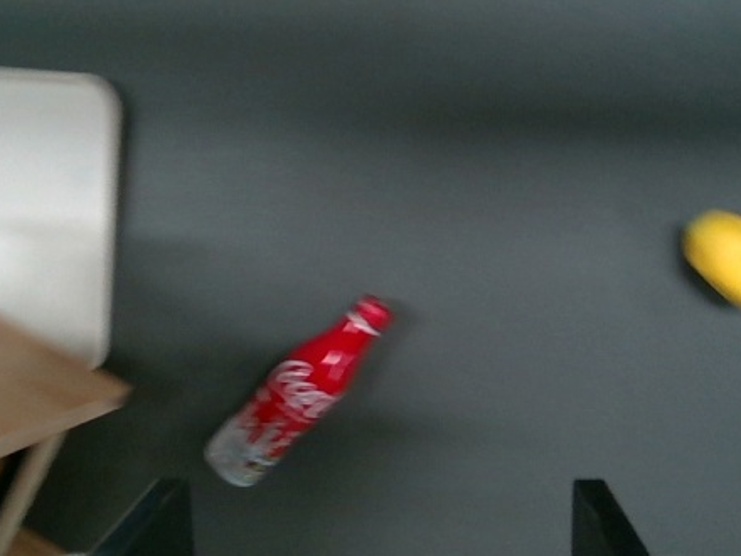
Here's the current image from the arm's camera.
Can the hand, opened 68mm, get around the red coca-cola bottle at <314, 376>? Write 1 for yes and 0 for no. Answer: 1
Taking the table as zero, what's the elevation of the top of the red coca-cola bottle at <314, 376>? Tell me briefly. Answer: Its top is 35mm up.
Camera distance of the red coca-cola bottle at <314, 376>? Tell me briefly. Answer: Close to 528mm.
